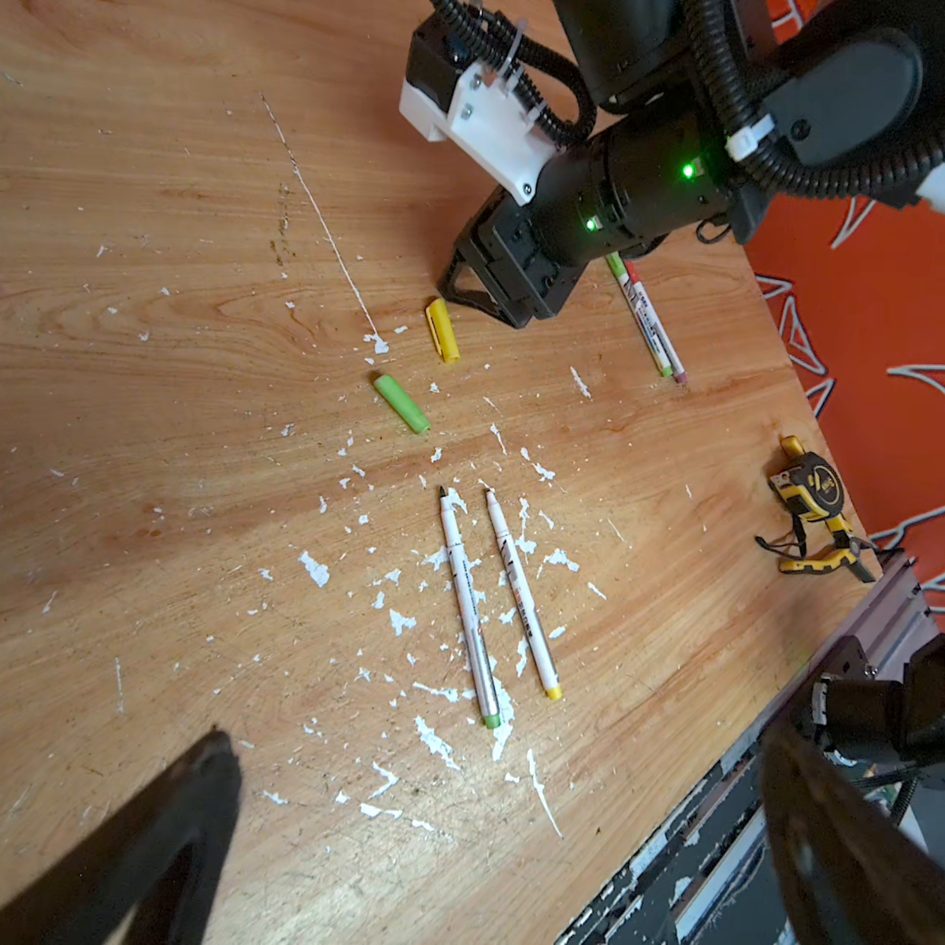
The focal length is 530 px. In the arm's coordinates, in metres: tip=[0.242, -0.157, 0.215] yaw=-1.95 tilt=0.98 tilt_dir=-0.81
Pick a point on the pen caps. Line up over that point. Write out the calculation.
Pen caps: at (401, 402)
Where the gripper would land: (263, 716)
Gap right in the picture ~ 0.055 m
Gap up in the picture ~ 0.166 m
Picture right, in the arm's axes = (cos(yaw), sin(yaw)) = (cos(-1.95), sin(-1.95)) = (-0.370, -0.929)
Picture up, in the arm's axes = (-sin(yaw), cos(yaw)) = (0.929, -0.370)
Move = gap right * picture right + gap up * picture up = 0.055 * (-0.370, -0.929) + 0.166 * (0.929, -0.370) = (0.134, -0.113) m
Goal = tip + move = (0.242, -0.157) + (0.134, -0.113) = (0.376, -0.270) m
Length of the move = sqrt(0.134**2 + (-0.113)**2) = 0.175 m
Lined up before the move (within 0.02 m)? 0.175 >= 0.02, so no
